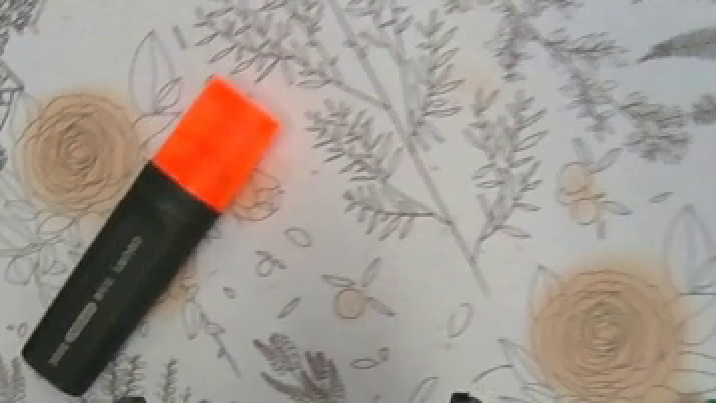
> depth of the orange cap located at (x=216, y=146)
Measure in millimetres. Number only.
228
> I'm curious how wide the orange cap located at (x=216, y=146) is. Measure in millimetres. Number only.
25
